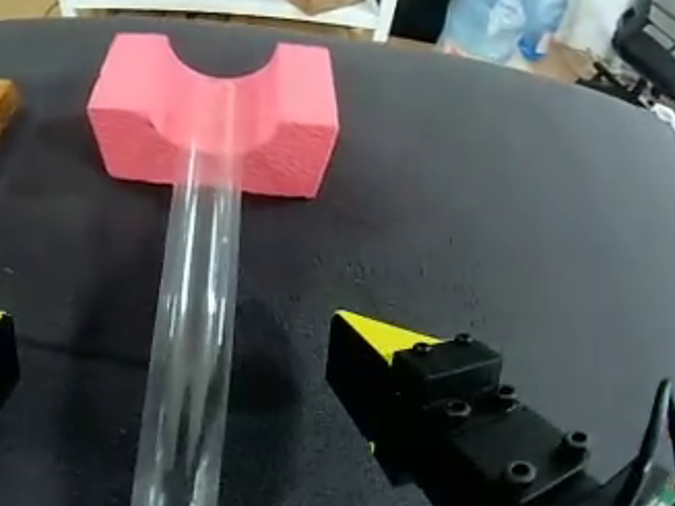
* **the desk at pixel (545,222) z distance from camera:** 192 millimetres
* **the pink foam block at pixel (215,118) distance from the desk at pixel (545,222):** 156 millimetres
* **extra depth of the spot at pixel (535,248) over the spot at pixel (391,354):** 89 millimetres
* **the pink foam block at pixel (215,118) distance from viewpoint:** 139 millimetres
